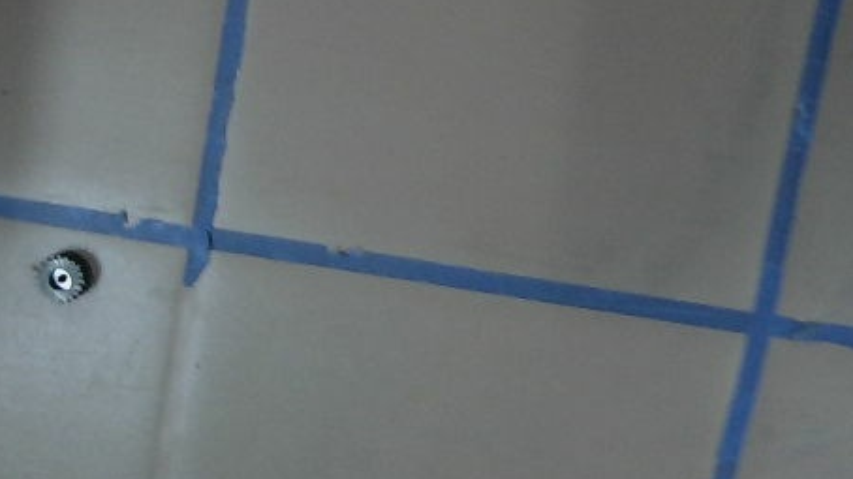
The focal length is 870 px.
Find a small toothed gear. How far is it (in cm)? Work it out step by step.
Position in the image: (68, 275)
Endpoints: (46, 288), (89, 259)
Apparent span = sqrt((89 - 46)^2 + (288 - 259)^2) = 52 px
Actual span ≈ 2.4 cm
Distance = focal length * actual span / apparent span = 870 * 2.4 / 52 = 40.2 cm
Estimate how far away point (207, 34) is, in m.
0.370
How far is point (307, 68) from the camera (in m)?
0.371
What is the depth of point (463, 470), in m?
0.389
